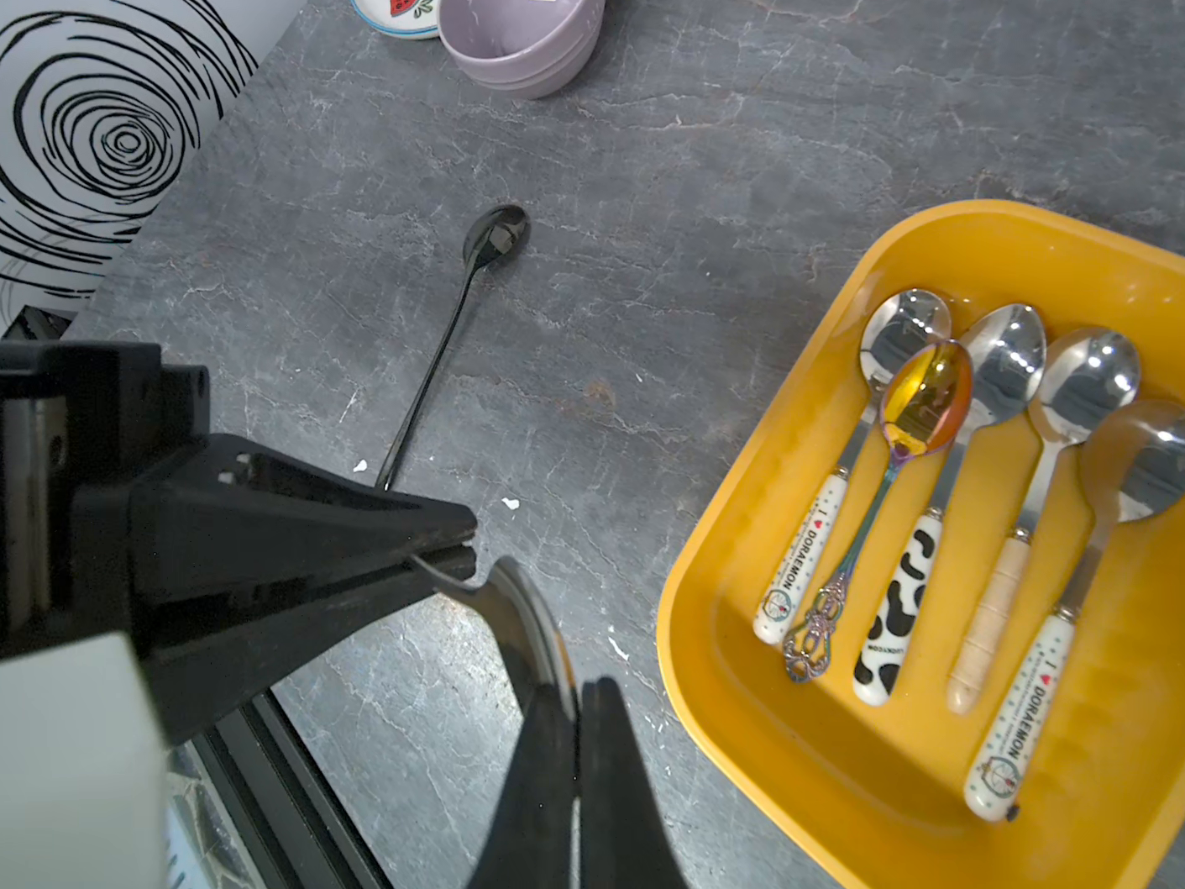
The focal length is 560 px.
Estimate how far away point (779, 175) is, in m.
0.34
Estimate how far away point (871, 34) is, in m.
0.34
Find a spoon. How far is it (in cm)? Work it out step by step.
Pixel: (1146, 448)
Edge pixels: (964, 789), (1173, 402)
Size in the image = √((1173 - 964)² + (789 - 402)²) = 440 px
Actual size ≈ 17.4 cm
Depth = focal length × actual size / size in the image = 560 × 17.4 / 440 = 22.1 cm
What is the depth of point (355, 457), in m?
0.39
